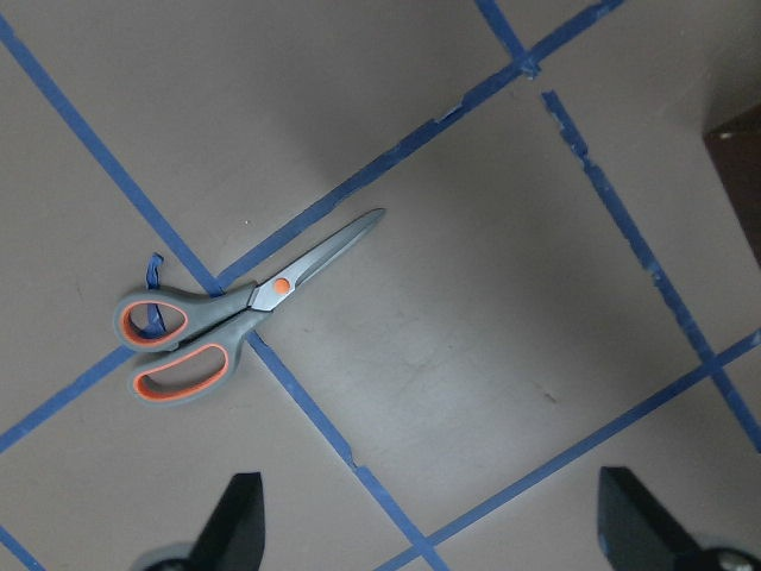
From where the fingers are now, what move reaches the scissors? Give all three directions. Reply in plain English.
To bring the fingertips to the scissors, the gripper must move 4.5 in left, 0.7 in up and 6.6 in forward.
